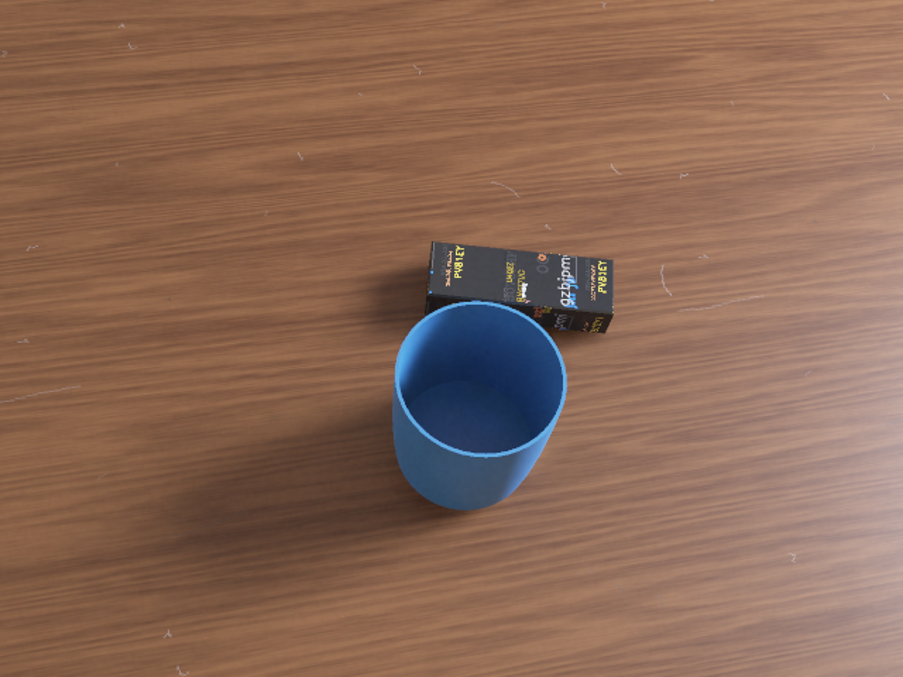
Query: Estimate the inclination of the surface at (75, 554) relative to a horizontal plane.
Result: 0°.
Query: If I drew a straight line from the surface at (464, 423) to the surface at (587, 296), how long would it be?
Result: 7.4cm.
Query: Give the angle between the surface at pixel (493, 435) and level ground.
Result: 0°.
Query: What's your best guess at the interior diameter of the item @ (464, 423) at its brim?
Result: 5.8cm.
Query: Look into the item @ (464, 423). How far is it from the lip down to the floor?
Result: 5.9cm.
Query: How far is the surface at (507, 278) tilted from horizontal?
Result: 0°.
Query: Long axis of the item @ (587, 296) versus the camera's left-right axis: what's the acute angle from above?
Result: 4°.
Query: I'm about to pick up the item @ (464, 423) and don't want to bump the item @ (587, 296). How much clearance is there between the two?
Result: 2.7cm.
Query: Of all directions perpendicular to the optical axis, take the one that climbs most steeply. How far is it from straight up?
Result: 62°.
